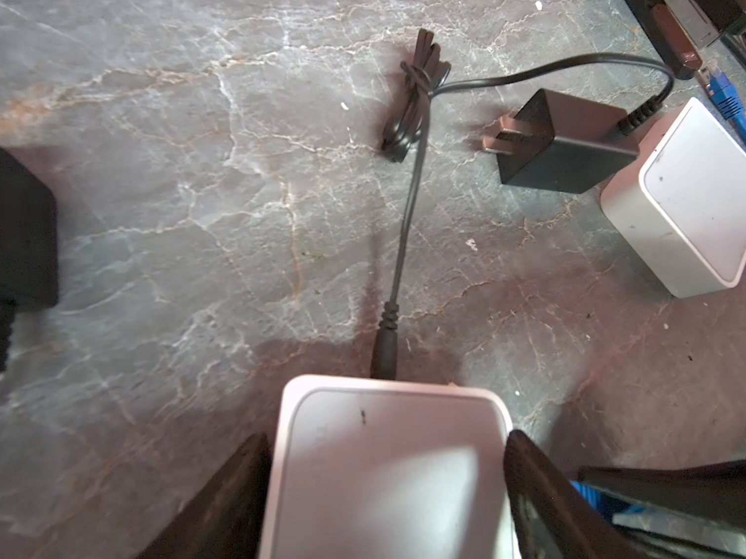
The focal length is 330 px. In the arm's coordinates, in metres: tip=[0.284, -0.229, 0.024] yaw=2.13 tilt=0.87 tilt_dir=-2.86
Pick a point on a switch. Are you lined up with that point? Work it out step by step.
Switch: pixel (393, 500)
Where the gripper would land if lowered vertically: (384, 453)
Offset right in the picture ~ 0.001 m
Offset up in the picture ~ -0.010 m
Picture right, in the arm's axes = (cos(yaw), sin(yaw)) = (cos(2.13), sin(2.13)) = (-0.531, 0.848)
Picture up, in the arm's axes = (-sin(yaw), cos(yaw)) = (-0.848, -0.531)
Move = offset right * picture right + offset up * picture up = 0.001 * (-0.531, 0.848) + (-0.010) * (-0.848, -0.531) = (0.008, 0.006) m
New position = tip + move = (0.284, -0.229) + (0.008, 0.006) = (0.292, -0.223) m
Distance to move = sqrt(0.008**2 + 0.006**2) = 0.010 m
Lined up (within 0.02 m)? 0.010 < 0.02, so yes
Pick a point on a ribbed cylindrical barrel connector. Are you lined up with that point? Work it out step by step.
Ribbed cylindrical barrel connector: pixel (385, 357)
Where the gripper would land if lowered vertically: (384, 453)
Offset right in the picture ~ 0.004 m
Offset up in the picture ~ 0.026 m
Picture right, in the arm's axes = (cos(yaw), sin(yaw)) = (cos(2.13), sin(2.13)) = (-0.531, 0.848)
Picture up, in the arm's axes = (-sin(yaw), cos(yaw)) = (-0.848, -0.531)
Move = offset right * picture right + offset up * picture up = 0.004 * (-0.531, 0.848) + 0.026 * (-0.848, -0.531) = (-0.024, -0.010) m
New position = tip + move = (0.284, -0.229) + (-0.024, -0.010) = (0.260, -0.239) m
Distance to move = sqrt((-0.024)**2 + (-0.010)**2) = 0.026 m
Lined up (within 0.02 m)? 0.026 >= 0.02, so no
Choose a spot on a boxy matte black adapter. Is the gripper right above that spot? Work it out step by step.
Boxy matte black adapter: pixel (568, 144)
Where the gripper would land if lowered vertically: (384, 453)
Offset right in the picture ~ 0.073 m
Offset up in the picture ~ 0.104 m
Picture right, in the arm's axes = (cos(yaw), sin(yaw)) = (cos(2.13), sin(2.13)) = (-0.531, 0.848)
Picture up, in the arm's axes = (-sin(yaw), cos(yaw)) = (-0.848, -0.531)
Move = offset right * picture right + offset up * picture up = 0.073 * (-0.531, 0.848) + 0.104 * (-0.848, -0.531) = (-0.127, 0.007) m
New position = tip + move = (0.284, -0.229) + (-0.127, 0.007) = (0.157, -0.222) m
Distance to move = sqrt((-0.127)**2 + 0.007**2) = 0.127 m
Lined up (within 0.02 m)? 0.127 >= 0.02, so no
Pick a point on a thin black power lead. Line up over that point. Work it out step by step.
Thin black power lead: pixel (404, 224)
Where the gripper would land if lowered vertically: (384, 453)
Offset right in the picture ~ 0.014 m
Offset up in the picture ~ 0.076 m
Picture right, in the arm's axes = (cos(yaw), sin(yaw)) = (cos(2.13), sin(2.13)) = (-0.531, 0.848)
Picture up, in the arm's axes = (-sin(yaw), cos(yaw)) = (-0.848, -0.531)
Move = offset right * picture right + offset up * picture up = 0.014 * (-0.531, 0.848) + 0.076 * (-0.848, -0.531) = (-0.072, -0.028) m
New position = tip + move = (0.284, -0.229) + (-0.072, -0.028) = (0.212, -0.257) m
Distance to move = sqrt((-0.072)**2 + (-0.028)**2) = 0.077 m
Lined up to begin with (within 0.02 m)? 0.077 >= 0.02, so no
